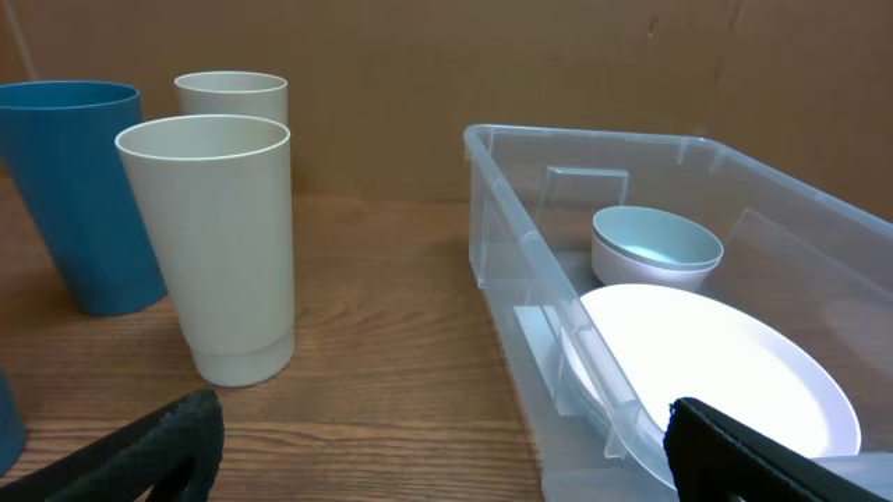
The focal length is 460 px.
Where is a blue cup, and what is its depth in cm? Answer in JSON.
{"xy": [63, 117], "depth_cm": 27.8}
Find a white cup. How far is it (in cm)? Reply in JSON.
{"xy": [205, 161], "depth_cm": 22.2}
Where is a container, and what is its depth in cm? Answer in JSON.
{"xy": [801, 274], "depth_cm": 37.5}
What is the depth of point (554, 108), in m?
0.566
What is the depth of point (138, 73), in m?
0.519
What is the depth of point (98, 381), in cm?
30.4
